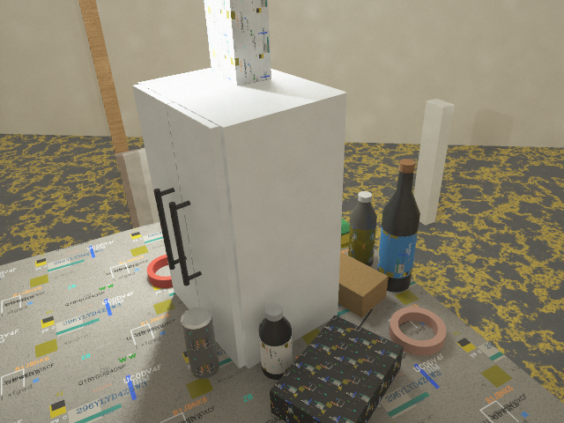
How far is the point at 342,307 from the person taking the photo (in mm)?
984

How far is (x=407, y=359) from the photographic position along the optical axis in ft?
2.83

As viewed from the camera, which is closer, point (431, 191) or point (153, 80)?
point (153, 80)

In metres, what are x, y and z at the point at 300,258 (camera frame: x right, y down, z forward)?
(0.034, 0.084, 0.817)

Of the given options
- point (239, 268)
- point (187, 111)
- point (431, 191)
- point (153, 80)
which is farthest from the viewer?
point (431, 191)

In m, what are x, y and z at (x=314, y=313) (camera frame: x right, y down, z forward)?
(0.064, 0.203, 0.912)

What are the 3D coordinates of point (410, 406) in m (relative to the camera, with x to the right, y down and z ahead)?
(0.217, 0.330, 0.776)

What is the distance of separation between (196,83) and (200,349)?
0.46 meters

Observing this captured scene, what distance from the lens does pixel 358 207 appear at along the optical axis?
3.391ft

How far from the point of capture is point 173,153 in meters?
0.75

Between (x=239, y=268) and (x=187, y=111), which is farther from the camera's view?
(x=239, y=268)

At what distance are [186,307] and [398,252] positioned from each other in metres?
0.47

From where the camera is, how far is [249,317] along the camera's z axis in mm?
797

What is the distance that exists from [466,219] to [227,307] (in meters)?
2.25

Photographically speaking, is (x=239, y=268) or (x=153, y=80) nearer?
(x=239, y=268)

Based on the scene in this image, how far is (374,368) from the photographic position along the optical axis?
0.77 meters

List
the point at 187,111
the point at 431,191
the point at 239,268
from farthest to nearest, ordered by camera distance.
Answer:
the point at 431,191, the point at 239,268, the point at 187,111

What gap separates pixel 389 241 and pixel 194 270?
40.6cm

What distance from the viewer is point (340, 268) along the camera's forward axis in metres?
1.01

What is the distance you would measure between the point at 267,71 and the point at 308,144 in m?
0.17

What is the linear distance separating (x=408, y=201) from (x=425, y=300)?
0.23m

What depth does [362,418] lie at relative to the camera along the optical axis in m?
0.72

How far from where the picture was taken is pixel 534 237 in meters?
2.52
